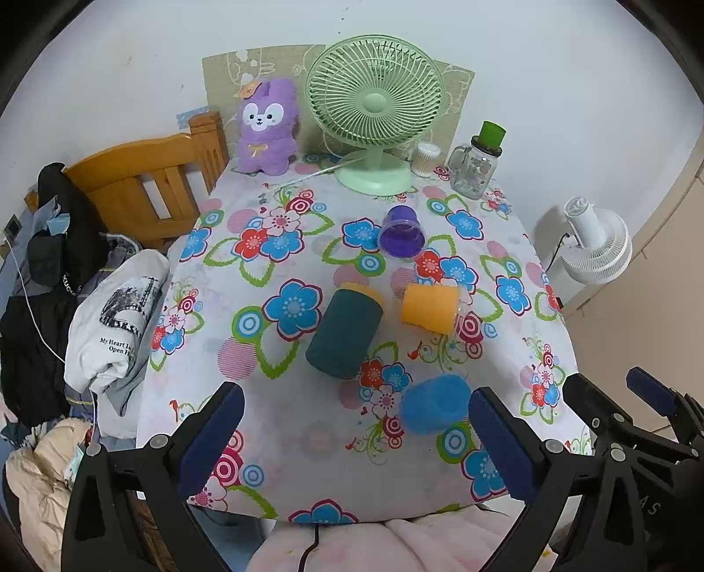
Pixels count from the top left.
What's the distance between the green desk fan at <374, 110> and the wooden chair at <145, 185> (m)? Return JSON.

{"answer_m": 0.708}

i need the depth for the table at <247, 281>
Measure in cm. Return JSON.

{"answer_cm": 39.0}

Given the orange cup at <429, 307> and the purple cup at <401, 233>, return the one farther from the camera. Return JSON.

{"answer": "purple cup"}

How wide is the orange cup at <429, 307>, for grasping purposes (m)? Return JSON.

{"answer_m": 0.073}

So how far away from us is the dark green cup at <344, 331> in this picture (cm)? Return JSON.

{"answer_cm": 30.9}

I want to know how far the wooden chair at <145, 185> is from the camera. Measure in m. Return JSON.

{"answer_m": 0.572}

